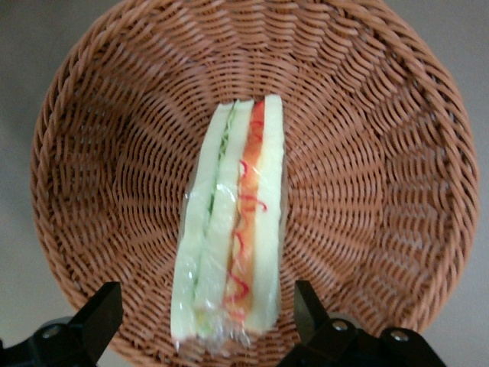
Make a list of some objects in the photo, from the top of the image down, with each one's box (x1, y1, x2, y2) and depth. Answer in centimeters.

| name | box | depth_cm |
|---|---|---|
| brown wicker basket | [31, 0, 478, 366] | 22.4 |
| wrapped sandwich | [171, 95, 284, 346] | 13.7 |

